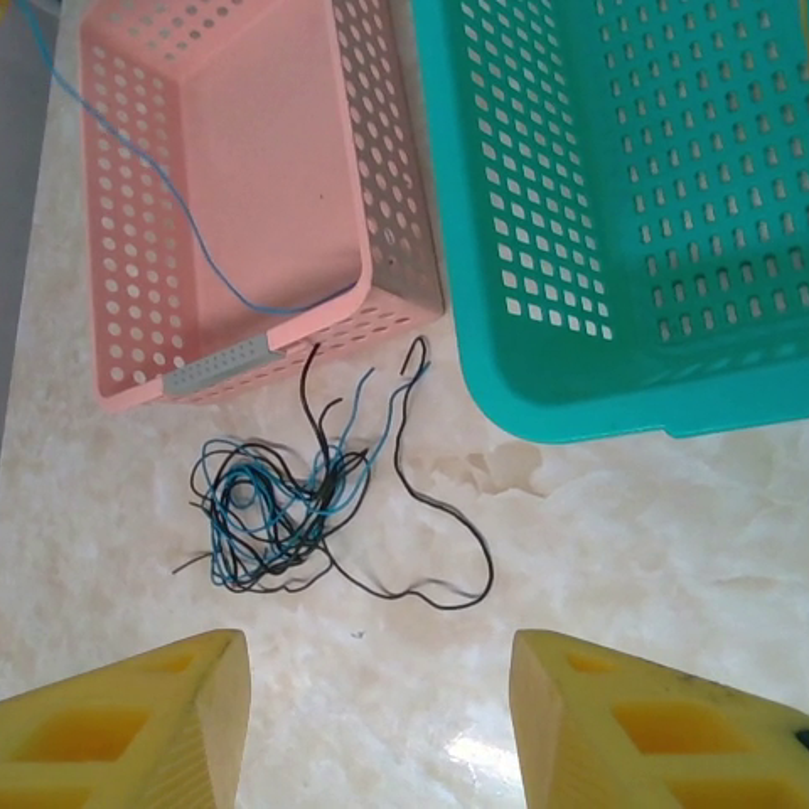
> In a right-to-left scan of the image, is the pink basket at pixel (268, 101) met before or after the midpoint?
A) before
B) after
B) after
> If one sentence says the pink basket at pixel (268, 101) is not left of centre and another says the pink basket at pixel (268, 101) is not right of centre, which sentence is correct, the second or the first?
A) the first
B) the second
B) the second
